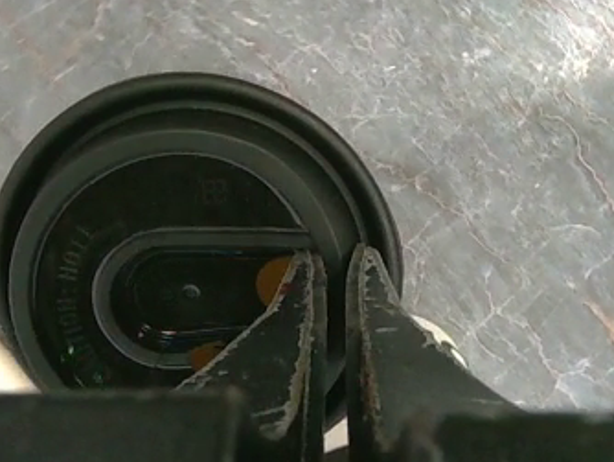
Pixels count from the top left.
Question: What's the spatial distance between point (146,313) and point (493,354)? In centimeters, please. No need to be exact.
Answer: approx. 19cm

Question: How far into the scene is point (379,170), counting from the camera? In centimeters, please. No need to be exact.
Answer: approx. 28cm

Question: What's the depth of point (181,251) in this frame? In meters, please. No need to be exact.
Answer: approx. 0.15m

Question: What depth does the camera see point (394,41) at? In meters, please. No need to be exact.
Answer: approx. 0.26m

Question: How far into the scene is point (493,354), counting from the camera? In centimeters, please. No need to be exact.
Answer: approx. 30cm

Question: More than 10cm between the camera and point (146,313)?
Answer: yes

